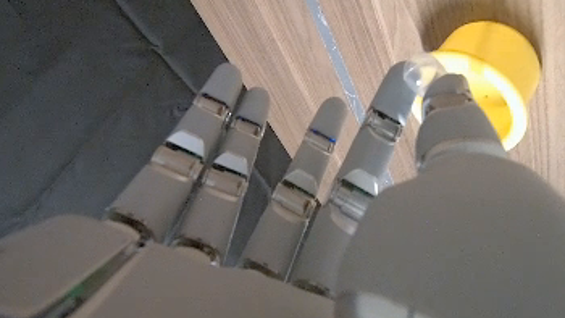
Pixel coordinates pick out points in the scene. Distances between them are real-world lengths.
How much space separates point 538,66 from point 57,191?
56.2 centimetres

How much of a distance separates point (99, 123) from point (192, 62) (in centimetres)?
16.0

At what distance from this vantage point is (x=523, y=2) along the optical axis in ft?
0.718

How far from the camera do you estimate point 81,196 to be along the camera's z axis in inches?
20.74

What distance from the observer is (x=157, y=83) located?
0.553 meters

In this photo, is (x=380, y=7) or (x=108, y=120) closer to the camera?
(x=380, y=7)

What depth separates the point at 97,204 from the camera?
21.32 inches

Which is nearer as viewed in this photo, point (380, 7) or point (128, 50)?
point (380, 7)

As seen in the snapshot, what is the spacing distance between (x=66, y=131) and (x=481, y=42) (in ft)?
1.638

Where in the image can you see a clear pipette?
(426, 75)

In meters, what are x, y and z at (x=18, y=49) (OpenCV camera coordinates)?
(-0.316, -0.120, 0.455)

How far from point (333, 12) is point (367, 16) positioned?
0.132ft

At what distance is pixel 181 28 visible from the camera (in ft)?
1.822

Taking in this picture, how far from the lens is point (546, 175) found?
0.295m

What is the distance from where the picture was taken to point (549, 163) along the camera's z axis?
286 millimetres

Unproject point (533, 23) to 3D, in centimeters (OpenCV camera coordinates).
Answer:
(15.6, -7.7, 22.2)

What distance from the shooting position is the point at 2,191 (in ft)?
1.557

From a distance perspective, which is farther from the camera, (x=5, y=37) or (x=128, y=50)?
(x=128, y=50)
